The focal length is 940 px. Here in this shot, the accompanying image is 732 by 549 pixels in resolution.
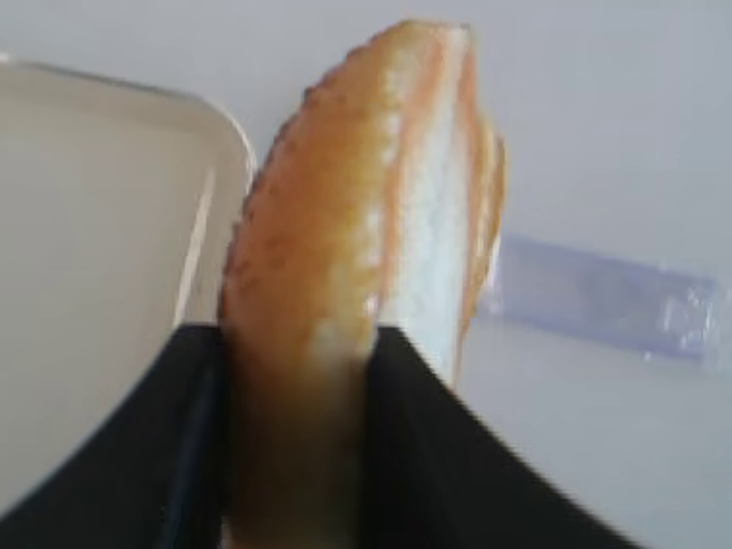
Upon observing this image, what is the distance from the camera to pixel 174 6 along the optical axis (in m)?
0.369

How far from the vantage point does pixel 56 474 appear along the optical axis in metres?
0.083

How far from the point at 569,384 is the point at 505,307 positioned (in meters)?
0.037

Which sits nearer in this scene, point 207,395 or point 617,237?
point 207,395

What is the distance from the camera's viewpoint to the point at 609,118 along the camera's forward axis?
37.8 cm

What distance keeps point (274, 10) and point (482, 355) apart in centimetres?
16.0

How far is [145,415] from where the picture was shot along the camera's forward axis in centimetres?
9.4

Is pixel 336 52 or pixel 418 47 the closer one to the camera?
pixel 418 47

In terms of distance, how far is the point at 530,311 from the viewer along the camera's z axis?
372 mm

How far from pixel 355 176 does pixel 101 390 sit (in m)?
0.268

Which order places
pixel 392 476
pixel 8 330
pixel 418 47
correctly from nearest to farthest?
pixel 392 476 → pixel 418 47 → pixel 8 330

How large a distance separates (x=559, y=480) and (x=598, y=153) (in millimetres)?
127

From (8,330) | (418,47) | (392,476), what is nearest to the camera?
(392,476)

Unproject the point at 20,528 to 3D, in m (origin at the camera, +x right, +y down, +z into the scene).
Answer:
(-0.027, 0.020, 0.073)

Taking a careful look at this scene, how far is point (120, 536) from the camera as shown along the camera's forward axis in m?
0.072

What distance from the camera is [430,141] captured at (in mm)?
134

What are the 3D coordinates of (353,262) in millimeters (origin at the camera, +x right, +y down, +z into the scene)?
(-2, -1, 114)

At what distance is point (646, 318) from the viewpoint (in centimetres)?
37.5

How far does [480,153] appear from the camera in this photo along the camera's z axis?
15.8 cm

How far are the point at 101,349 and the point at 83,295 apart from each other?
0.072ft

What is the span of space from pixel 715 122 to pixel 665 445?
0.127 meters

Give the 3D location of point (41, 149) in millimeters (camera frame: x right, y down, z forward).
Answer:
(-129, -49, 363)

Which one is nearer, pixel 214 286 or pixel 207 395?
pixel 207 395
